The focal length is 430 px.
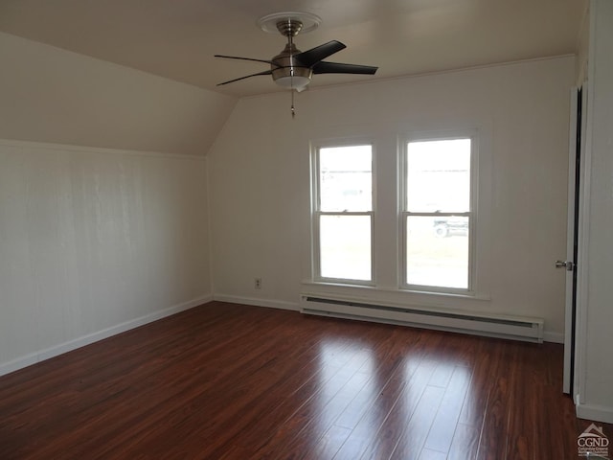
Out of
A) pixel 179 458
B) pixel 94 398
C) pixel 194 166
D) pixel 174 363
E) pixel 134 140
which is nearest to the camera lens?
pixel 179 458

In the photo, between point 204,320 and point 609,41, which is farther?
point 204,320

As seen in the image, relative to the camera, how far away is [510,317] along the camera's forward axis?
3971 millimetres

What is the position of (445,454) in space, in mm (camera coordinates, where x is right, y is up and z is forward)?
(763, -1229, 2332)

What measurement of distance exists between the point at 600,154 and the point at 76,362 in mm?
4230

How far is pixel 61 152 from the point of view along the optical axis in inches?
154

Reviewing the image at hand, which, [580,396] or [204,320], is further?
[204,320]

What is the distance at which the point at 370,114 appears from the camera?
4.50 metres

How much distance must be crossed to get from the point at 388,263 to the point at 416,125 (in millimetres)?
1450

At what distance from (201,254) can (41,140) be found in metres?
2.34

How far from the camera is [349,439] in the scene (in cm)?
250

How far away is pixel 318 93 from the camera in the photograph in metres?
4.74

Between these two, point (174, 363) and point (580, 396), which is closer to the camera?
point (580, 396)

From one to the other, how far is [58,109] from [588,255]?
4068 millimetres

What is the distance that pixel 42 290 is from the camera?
378cm

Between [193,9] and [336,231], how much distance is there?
2901 millimetres

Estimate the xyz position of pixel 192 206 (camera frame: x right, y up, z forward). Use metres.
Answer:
(-1.44, 0.30, 5.39)

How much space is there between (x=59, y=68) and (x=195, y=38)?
3.65 ft

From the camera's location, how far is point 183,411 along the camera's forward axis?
2.86 meters

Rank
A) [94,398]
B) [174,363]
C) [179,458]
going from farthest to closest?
1. [174,363]
2. [94,398]
3. [179,458]

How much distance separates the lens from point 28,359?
144 inches

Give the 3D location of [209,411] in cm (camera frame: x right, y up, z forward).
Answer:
(-65, -121, 285)

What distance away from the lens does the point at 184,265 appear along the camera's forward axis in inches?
208
